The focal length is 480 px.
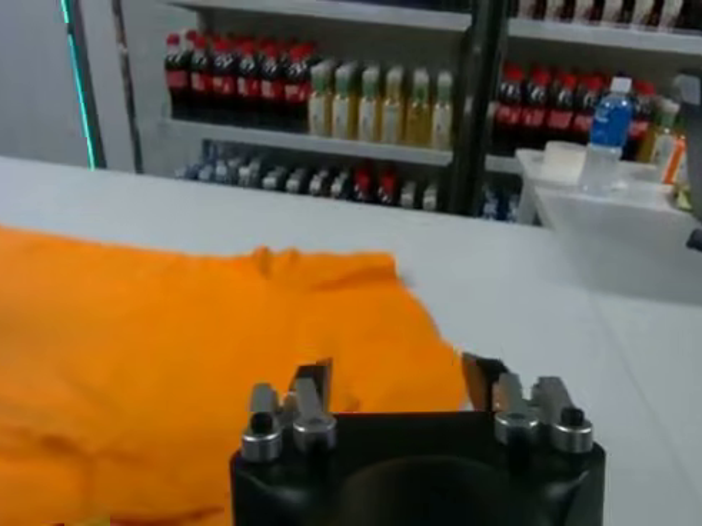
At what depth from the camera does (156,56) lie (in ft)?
5.835

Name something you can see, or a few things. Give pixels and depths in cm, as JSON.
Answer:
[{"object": "T-shirt", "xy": [140, 343], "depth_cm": 39.0}]

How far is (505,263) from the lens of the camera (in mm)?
559

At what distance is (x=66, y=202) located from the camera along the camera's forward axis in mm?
655

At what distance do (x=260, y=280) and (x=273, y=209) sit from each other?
20.6 centimetres

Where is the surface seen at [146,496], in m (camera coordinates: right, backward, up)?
(-0.110, -0.263, -0.127)

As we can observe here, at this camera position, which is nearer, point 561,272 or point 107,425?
point 107,425

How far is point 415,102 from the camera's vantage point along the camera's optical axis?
4.326 ft

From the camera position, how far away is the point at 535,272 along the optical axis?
544mm

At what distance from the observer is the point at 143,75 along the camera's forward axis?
182.7cm

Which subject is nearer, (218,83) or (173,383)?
(173,383)

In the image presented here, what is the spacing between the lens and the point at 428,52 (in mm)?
1538

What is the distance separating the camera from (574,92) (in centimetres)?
123.9

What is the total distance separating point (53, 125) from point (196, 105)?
1.136 metres

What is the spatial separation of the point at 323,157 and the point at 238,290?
122.5 centimetres

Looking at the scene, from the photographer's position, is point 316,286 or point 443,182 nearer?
point 316,286

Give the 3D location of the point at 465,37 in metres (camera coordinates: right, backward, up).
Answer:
(0.319, -1.295, 0.626)

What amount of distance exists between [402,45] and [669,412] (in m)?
1.459
